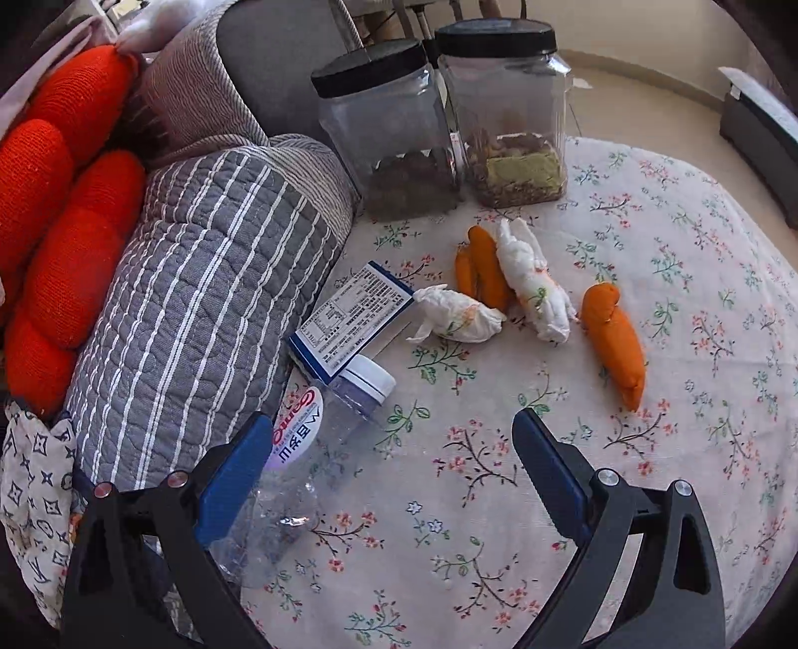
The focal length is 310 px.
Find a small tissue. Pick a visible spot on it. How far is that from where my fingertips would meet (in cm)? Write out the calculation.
Where the fingertips would meet: at (392, 411), depth ~ 13.1 cm
Small tissue: at (455, 316), depth ~ 19.2 cm
Forward = object depth - fingertip depth = 19.2 - 13.1 = 6.1 cm
Right of the fingertips ~ 4.0 cm
Down from the fingertips ~ -4.4 cm
Straight-line distance = sqrt(forward**2 + right**2 + down**2) = sqrt(6.1**2 + 4.0**2 + (-4.4)**2) = 8.5 cm
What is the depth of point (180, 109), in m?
0.16
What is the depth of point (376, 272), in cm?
23.4
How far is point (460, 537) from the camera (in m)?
0.15
